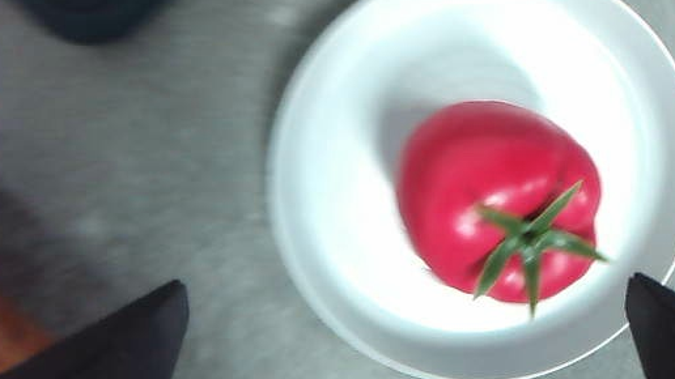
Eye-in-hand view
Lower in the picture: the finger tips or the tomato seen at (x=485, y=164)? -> The finger tips.
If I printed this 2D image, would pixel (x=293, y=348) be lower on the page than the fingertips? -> Yes.
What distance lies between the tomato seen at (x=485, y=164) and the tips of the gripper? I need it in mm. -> 91 millimeters.
